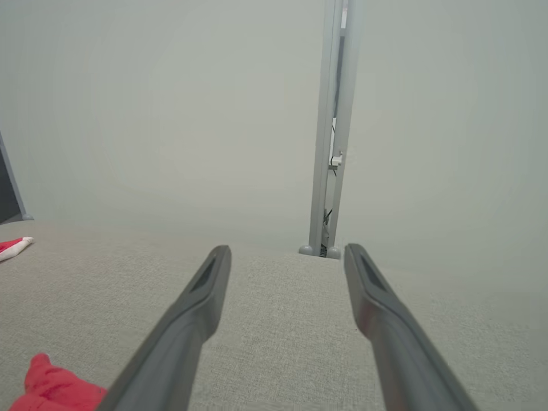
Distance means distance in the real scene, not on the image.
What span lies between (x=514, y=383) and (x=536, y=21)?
2.109 ft

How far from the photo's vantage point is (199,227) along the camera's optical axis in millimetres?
832

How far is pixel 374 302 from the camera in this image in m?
0.077

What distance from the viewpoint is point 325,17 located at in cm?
60.4

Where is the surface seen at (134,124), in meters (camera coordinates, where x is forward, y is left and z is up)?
(0.778, 0.373, 0.214)

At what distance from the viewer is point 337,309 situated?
0.323 m

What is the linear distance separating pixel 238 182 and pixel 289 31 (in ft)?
1.187

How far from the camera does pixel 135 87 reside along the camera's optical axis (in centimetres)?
74.6

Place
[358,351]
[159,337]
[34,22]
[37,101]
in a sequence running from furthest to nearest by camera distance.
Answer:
[37,101]
[34,22]
[358,351]
[159,337]

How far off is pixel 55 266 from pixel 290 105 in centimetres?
54.6

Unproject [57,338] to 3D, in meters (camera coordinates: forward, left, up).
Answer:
(0.268, 0.213, -0.131)

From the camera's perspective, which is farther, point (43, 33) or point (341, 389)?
point (43, 33)

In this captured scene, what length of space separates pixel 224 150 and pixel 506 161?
2.134 feet

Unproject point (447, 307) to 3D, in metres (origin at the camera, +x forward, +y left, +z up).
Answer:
(0.337, -0.219, -0.128)

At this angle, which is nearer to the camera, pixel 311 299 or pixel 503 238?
pixel 311 299

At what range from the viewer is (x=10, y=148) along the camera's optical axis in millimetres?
899

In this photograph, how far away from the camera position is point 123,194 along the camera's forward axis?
33.71 inches

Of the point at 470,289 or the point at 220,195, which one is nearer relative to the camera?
the point at 470,289

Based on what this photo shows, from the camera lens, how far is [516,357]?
0.857ft

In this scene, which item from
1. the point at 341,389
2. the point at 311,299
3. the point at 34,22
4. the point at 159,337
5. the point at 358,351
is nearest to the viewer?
the point at 159,337

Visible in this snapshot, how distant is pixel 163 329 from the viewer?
68 mm

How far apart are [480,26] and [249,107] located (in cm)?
49.4

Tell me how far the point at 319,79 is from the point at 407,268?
0.518m
